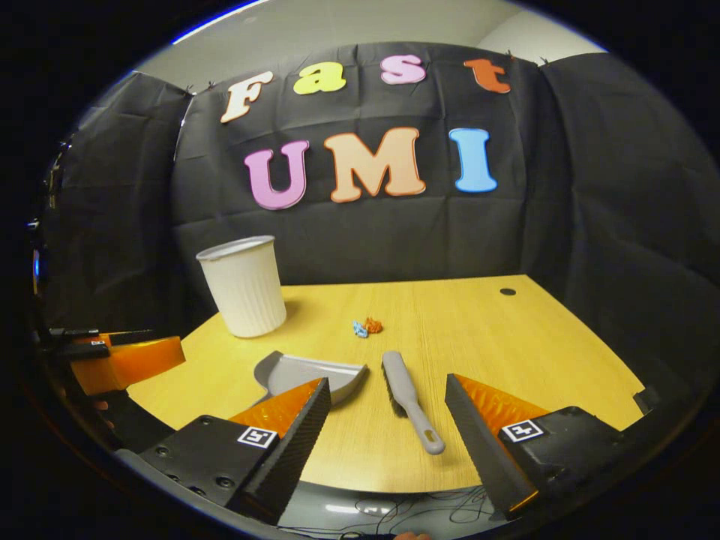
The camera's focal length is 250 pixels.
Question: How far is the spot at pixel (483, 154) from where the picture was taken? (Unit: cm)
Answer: About 76.0 cm

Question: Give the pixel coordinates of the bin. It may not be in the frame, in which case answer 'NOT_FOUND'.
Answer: (242, 286)

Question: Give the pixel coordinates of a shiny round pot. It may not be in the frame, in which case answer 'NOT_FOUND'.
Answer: NOT_FOUND

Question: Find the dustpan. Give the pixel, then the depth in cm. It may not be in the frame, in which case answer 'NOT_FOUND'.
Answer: (308, 372), 44.8 cm

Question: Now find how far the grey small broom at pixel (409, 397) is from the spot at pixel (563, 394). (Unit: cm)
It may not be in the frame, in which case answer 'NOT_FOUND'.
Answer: About 29.9 cm

